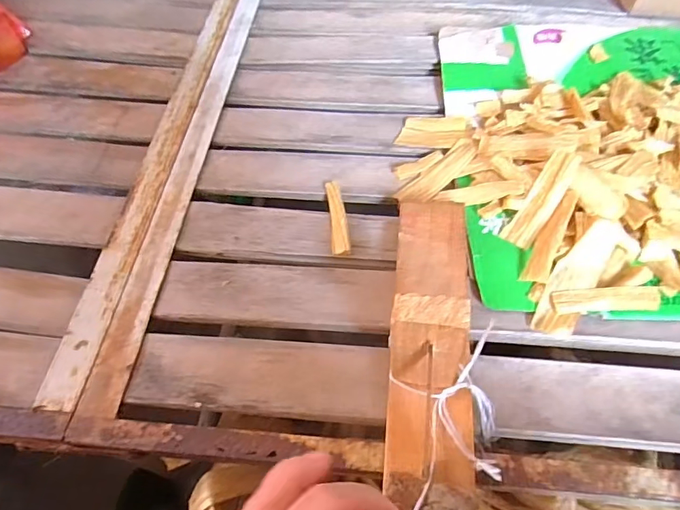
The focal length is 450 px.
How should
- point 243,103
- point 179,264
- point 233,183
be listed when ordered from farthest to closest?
point 243,103
point 233,183
point 179,264

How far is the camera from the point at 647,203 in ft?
1.312

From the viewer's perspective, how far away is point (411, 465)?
11.71 inches

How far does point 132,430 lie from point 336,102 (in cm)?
41.0

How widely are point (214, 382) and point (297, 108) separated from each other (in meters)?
0.335

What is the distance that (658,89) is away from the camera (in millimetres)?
508

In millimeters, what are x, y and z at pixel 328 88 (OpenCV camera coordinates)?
(-15, -208, 564)

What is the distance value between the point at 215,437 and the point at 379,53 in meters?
0.495

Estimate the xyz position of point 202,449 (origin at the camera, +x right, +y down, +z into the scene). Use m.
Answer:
(-0.101, 0.142, 0.330)

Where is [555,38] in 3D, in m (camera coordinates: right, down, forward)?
(0.269, -0.271, 0.564)

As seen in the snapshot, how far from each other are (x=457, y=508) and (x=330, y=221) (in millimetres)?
258

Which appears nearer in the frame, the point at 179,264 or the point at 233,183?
the point at 179,264

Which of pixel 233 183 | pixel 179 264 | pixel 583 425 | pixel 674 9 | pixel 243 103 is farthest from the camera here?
pixel 674 9

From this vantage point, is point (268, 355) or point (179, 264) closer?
point (268, 355)

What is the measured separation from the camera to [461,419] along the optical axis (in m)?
0.313

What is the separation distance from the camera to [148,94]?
0.551 metres

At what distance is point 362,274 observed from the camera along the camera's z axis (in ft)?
1.310

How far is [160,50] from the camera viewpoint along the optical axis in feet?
1.996

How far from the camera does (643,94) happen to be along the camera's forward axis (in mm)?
500

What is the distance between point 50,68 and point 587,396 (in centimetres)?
69.1

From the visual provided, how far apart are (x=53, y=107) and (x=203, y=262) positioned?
0.299m

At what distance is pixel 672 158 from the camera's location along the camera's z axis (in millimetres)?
439

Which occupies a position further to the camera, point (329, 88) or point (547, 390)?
point (329, 88)
